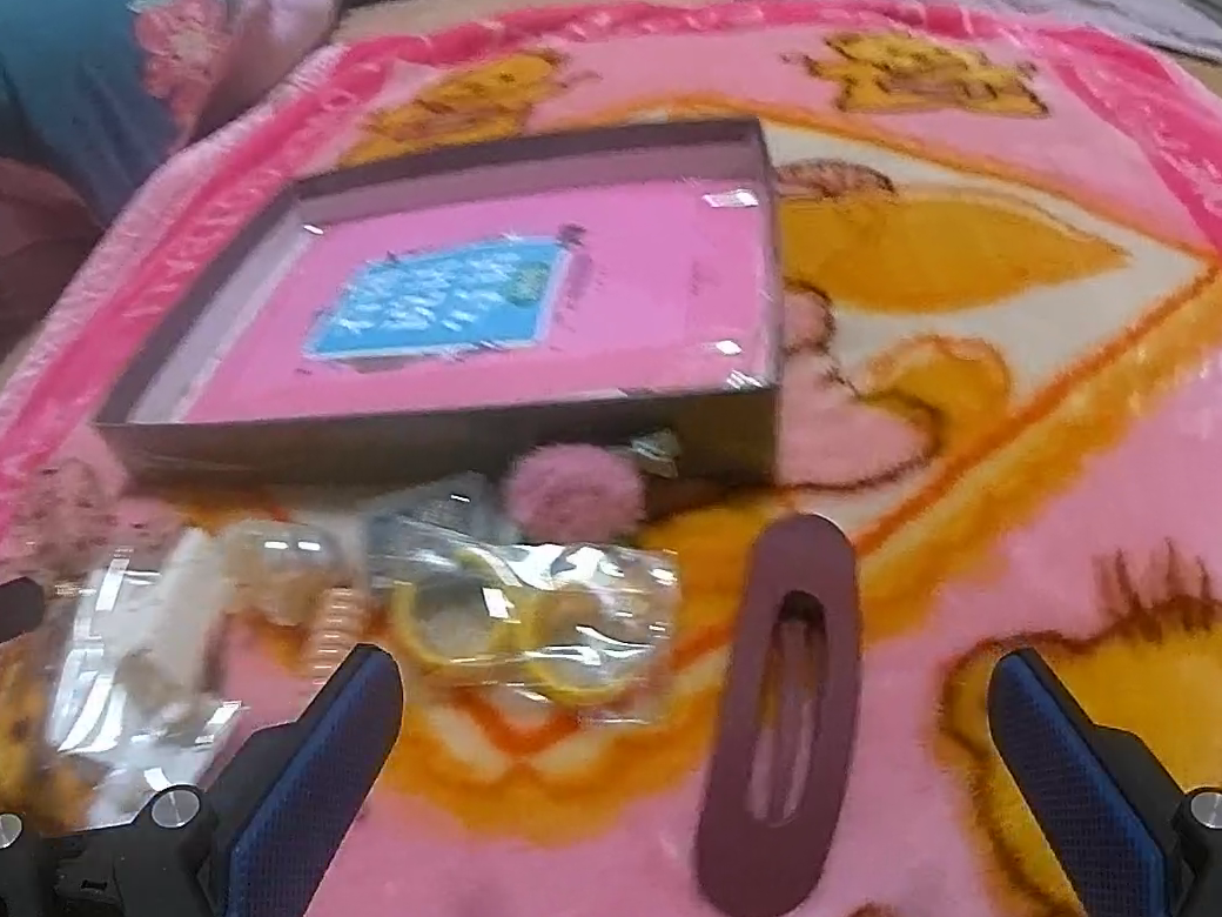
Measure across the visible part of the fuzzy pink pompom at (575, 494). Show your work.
Actual span ≈ 4.4 cm
Edges: (501, 494), (645, 494)
Apparent span = 645 − 501 = 144 px
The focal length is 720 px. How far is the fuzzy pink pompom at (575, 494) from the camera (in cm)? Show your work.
Depth = focal length × actual span ÷ apparent span = 720 × 4.4 ÷ 144 = 22.0 cm
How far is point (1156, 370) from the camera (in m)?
0.260
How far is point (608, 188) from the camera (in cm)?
38.8
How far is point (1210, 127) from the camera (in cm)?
43.1
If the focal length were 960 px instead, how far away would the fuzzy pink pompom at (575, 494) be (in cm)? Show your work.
Depth = focal length × actual span ÷ apparent span = 960 × 4.4 ÷ 144 = 29.3 cm
